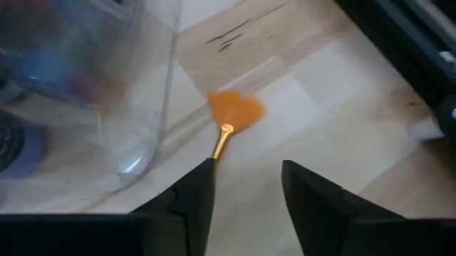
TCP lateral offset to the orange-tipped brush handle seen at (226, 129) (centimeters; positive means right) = -1.1
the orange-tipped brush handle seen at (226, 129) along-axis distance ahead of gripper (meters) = 0.024
